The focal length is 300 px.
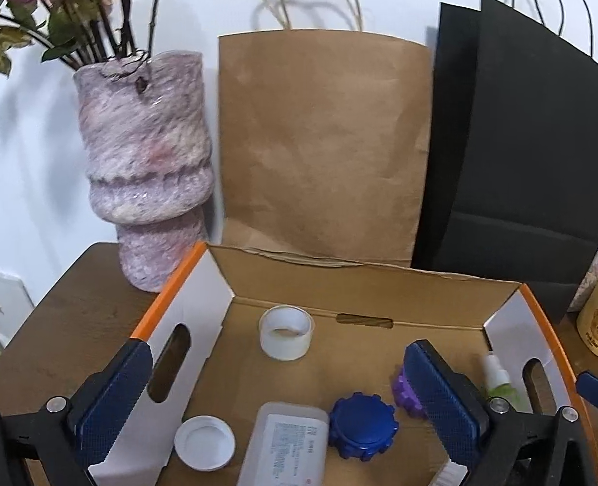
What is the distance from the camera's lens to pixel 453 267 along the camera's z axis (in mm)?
254

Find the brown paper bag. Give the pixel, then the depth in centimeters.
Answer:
(323,140), 25.2 centimeters

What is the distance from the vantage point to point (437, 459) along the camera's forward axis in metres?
0.16

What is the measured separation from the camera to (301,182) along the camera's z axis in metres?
0.27

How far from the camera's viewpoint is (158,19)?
0.23 m

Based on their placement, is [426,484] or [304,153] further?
[304,153]

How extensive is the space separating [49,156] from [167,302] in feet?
1.16

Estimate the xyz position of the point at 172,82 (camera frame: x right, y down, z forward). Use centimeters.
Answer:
(-9.6, -12.7, 19.4)

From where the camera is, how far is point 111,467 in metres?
0.10

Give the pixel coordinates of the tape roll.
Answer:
(287, 332)

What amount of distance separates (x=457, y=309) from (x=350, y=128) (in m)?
0.20

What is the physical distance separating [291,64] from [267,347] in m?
0.24

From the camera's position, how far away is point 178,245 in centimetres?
27.9

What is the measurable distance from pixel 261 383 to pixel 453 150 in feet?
0.81

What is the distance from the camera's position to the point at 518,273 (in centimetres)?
25.4

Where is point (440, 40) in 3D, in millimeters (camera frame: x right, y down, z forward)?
(141, -196, 217)

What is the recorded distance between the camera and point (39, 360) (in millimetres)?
189

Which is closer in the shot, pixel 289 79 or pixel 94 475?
pixel 94 475

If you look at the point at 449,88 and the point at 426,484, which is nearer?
the point at 426,484
